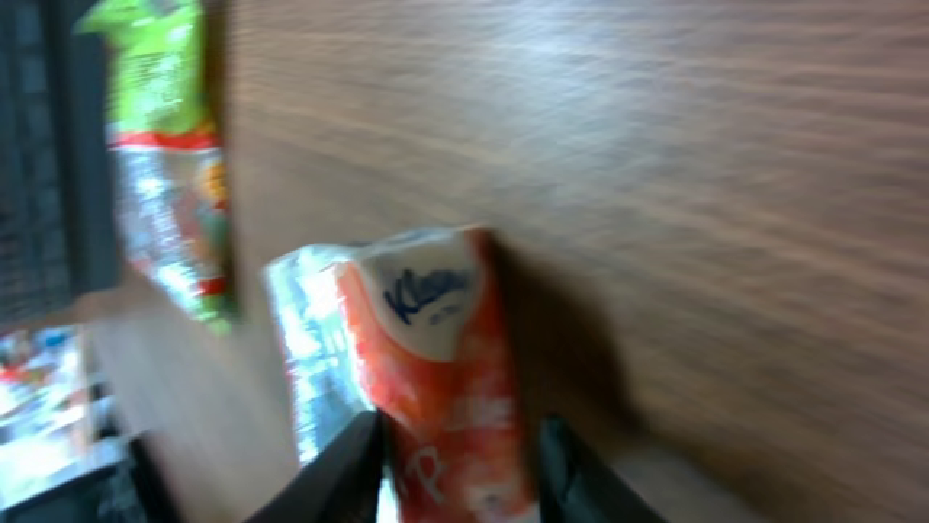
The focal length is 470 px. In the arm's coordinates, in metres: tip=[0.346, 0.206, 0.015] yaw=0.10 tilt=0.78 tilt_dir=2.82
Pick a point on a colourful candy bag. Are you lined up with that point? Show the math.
Colourful candy bag: pixel (172, 205)
Where the gripper would land if it went straight down: (458, 433)
Error right in the picture ≈ -0.206 m
Error up in the picture ≈ 0.042 m
Picture right, in the arm's axes = (cos(yaw), sin(yaw)) = (cos(0.10), sin(0.10)) = (0.995, 0.100)
Picture up, in the arm's axes = (-sin(yaw), cos(yaw)) = (-0.100, 0.995)
Move = error right × picture right + error up × picture up = -0.206 × (0.995, 0.100) + 0.042 × (-0.100, 0.995) = (-0.209, 0.021) m
New position = tip + move = (0.346, 0.206) + (-0.209, 0.021) = (0.137, 0.227) m
Distance to move = √((-0.209)² + 0.021²) = 0.210 m
Lined up (within 0.02 m)? 0.210 ≥ 0.02, so no
